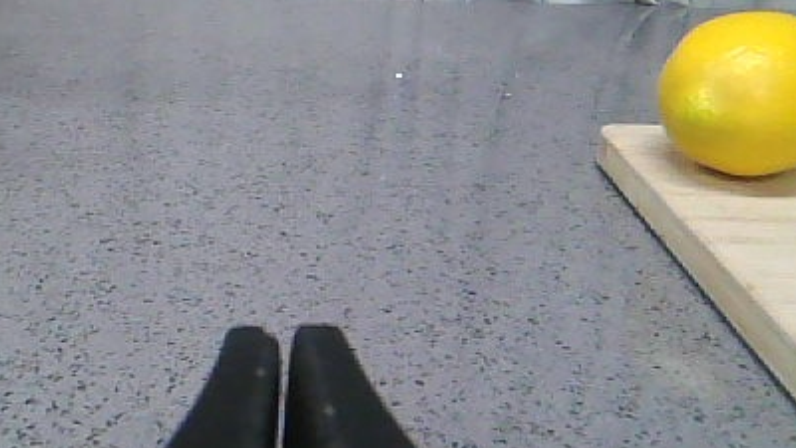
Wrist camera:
[INFO] end effector tip to the lemon distance: 11.9 inches
